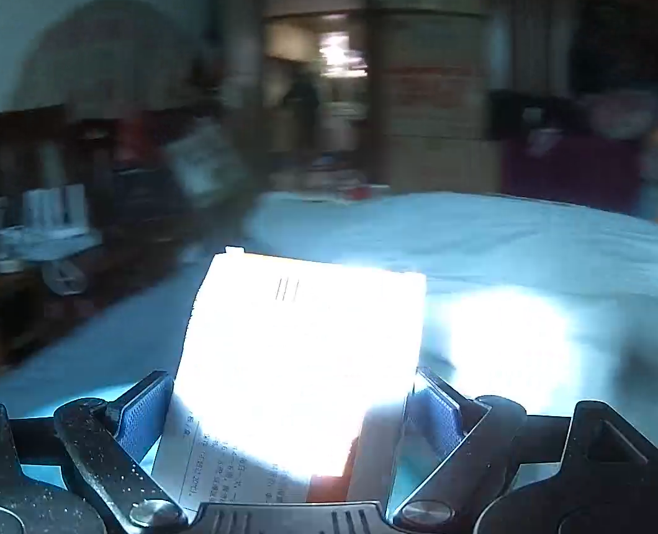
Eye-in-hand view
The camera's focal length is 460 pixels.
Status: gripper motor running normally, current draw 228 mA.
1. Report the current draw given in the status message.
The current draw is 228 mA.
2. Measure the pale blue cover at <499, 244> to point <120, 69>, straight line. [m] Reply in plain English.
Measured in 3D, the distance from the pale blue cover at <499, 244> to point <120, 69> is 1.86 m.
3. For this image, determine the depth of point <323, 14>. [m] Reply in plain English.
Looking through the camera, point <323, 14> is about 2.86 m away.
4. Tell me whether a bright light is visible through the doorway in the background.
Yes, it is.
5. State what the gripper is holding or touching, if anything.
The gripper is holding a white box with printed text and a reddish-orange patch.
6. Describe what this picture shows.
A black two-jawed gripper holds a brightly lit white box with printed text above a pale blue bed-like surface, in a dim, cluttered room with a lit doorway behind.
